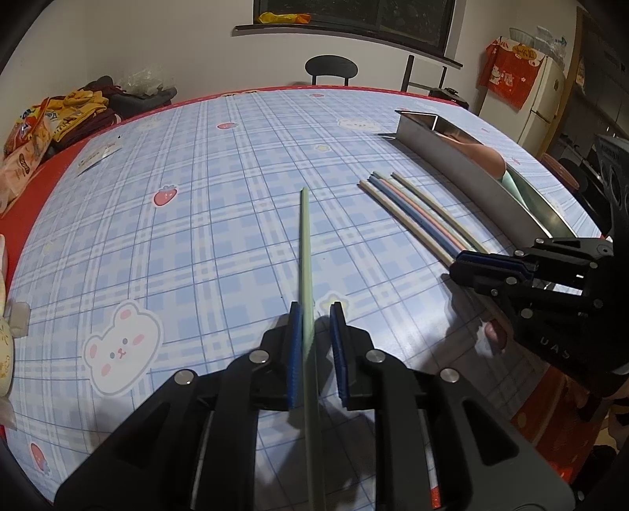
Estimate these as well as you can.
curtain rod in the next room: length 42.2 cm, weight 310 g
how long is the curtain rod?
the curtain rod is 42.2 cm long.
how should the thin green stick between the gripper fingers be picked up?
grip it gently near the middle
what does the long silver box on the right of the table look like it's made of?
shiny metal, maybe stainless steel
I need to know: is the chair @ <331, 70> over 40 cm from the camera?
yes
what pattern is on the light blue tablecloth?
plaid checks with bunnies and strawberries
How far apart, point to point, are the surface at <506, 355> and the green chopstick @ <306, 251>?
Close to 16 cm.
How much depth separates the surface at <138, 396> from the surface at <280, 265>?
About 6 cm further away.
